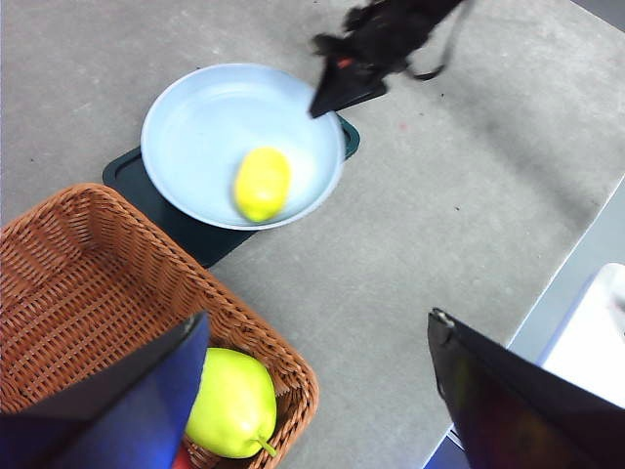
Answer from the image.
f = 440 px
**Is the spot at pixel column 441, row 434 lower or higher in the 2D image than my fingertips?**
lower

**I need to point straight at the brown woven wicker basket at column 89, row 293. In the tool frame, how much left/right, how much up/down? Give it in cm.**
left 21.1 cm, down 12.1 cm

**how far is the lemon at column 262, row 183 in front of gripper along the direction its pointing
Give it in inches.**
12.5 in

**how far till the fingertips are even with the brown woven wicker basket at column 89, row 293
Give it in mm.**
249 mm

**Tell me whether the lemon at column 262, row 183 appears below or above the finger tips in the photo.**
above

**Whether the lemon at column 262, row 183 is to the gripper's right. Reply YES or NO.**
NO

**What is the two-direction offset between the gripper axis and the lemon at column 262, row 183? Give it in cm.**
left 5.8 cm, down 3.5 cm

